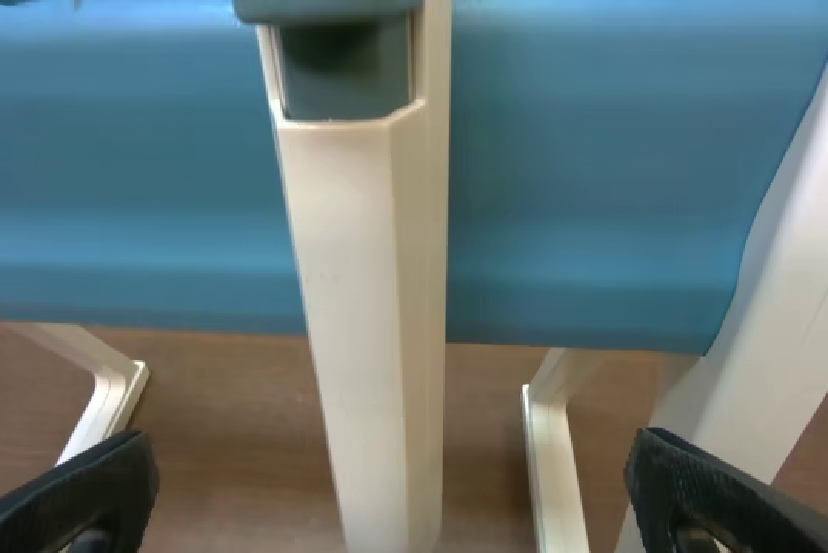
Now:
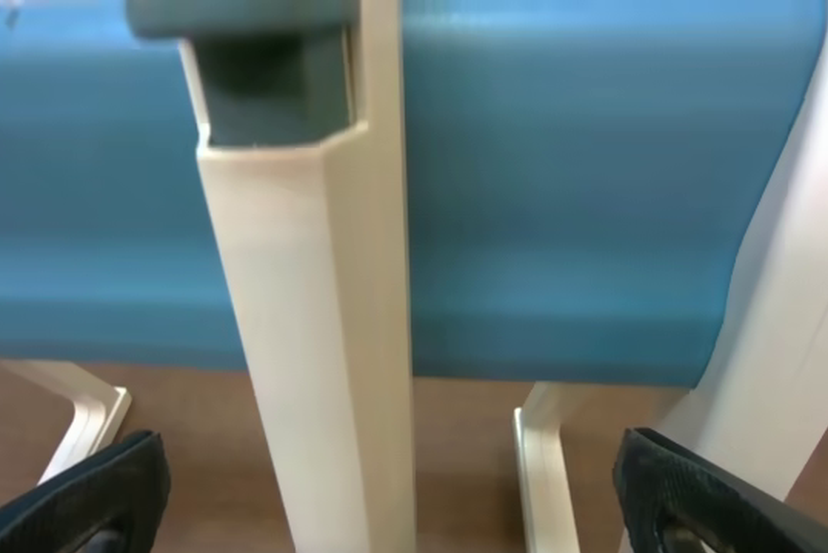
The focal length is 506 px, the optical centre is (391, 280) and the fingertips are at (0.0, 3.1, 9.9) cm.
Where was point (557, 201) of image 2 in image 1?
[583, 175]
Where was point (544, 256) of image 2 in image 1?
[568, 227]
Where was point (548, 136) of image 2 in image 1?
[578, 114]
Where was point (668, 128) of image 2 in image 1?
[688, 111]
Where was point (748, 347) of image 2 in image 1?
[757, 316]
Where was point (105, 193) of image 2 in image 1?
[164, 165]
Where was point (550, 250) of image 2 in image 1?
[574, 221]
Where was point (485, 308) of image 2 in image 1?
[512, 275]
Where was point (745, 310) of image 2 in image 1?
[755, 284]
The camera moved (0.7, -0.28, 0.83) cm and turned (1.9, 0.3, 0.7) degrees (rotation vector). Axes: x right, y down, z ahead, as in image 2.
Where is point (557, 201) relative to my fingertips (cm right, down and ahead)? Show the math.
In image 1: (583, 175)
Lens distortion: small
With the camera's turn undone = (583, 175) rotated by (-1.9, -0.3, -0.7) degrees = (578, 190)
Disparity in x = 578 - 557 = 21 px
Pixels from centre = 578 - 391 = 187 px
Depth = (focal length × move right - pixels from centre × move ahead) / disparity = (506 × 0.7 - 187 × 0.83) / 21 = (354.2 - 155.21) / 21 = 198.99 / 21 = 9.5 cm
Right of the camera = (x - centre x) × depth / focal length = (557 - 391) × 9.5 / 506 = 3.1 cm
Down from the camera = (y - centre y) × depth / focal length = (201 - 280) × 9.5 / 506 = -1.5 cm
From the fingertips = (right, down, depth) - fingertips = (3.1, -1.5, 9.5) - (0.0, 3.1, 9.9) = (3.1, -4.6, -0.4) cm
Between the fingers? no
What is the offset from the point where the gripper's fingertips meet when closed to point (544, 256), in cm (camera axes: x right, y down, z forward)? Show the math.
In image 1: (568, 227)
Lens distortion: small
With the camera's turn undone = (568, 227) rotated by (-1.9, -0.3, -0.7) degrees = (564, 242)
Disparity in x = 564 - 544 = 20 px
Pixels from centre = 564 - 391 = 173 px
Depth = (focal length × move right - pixels from centre × move ahead) / disparity = (506 × 0.7 - 173 × 0.83) / 20 = (354.2 - 143.59) / 20 = 210.61 / 20 = 10.5 cm
Right of the camera = (x - centre x) × depth / focal length = (544 - 391) × 10.5 / 506 = 3.2 cm
Down from the camera = (y - centre y) × depth / focal length = (256 - 280) × 10.5 / 506 = -0.5 cm
From the fingertips = (right, down, depth) - fingertips = (3.2, -0.5, 10.5) - (0.0, 3.1, 9.9) = (3.2, -3.6, 0.6) cm
Between the fingers? no
